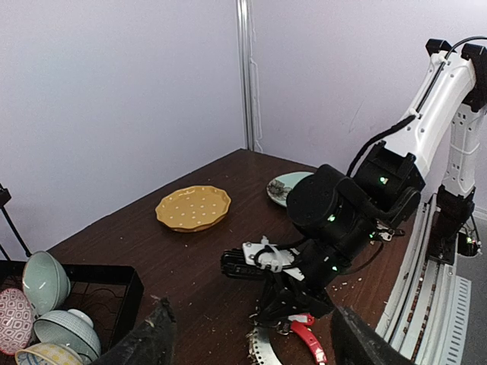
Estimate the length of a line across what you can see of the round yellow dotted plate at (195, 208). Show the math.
Actual size ≈ 19.3 cm
Edges: (157, 218), (231, 199)
Apparent size = sqrt((231 - 157)^2 + (218 - 199)^2) = 76 px
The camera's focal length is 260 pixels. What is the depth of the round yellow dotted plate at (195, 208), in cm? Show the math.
Distance = focal length * actual size / apparent size = 260 * 19.3 / 76 = 66.0 cm
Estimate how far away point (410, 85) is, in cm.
57.7
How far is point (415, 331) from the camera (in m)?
0.32
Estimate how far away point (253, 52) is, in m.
0.88
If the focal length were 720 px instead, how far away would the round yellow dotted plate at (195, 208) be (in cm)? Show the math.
Distance = focal length * actual size / apparent size = 720 * 19.3 / 76 = 182.8 cm
